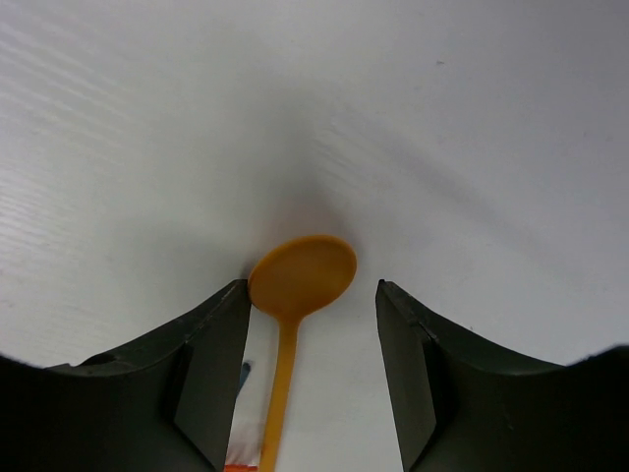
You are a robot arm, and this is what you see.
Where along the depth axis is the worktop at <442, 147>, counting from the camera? 14.8 cm.
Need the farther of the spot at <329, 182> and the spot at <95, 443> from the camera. The spot at <329, 182>.
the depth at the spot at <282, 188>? 13.9 cm.
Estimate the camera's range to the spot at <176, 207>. 13.2 cm.
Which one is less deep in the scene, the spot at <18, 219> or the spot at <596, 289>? The spot at <18, 219>.
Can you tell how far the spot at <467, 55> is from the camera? 13.5 cm.
